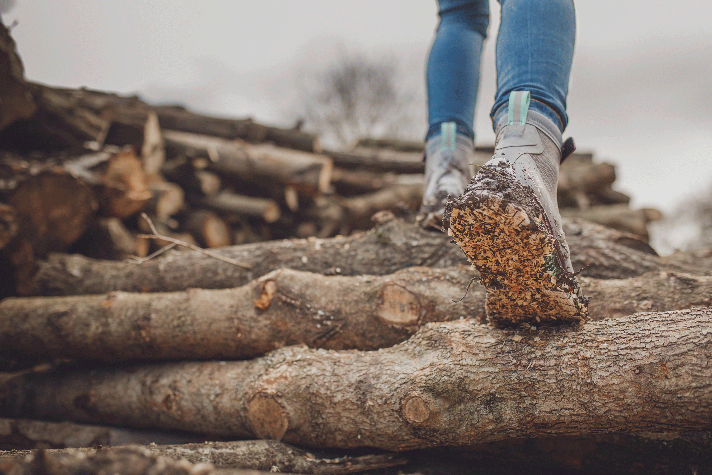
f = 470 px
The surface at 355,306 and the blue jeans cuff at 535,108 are 46 centimeters apart.
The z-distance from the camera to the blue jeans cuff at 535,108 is 68 centimeters.
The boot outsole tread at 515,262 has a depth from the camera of 62 centimeters.
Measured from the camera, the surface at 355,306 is 89 centimeters away.
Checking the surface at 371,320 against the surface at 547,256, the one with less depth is the surface at 547,256.
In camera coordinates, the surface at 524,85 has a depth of 70 centimeters.
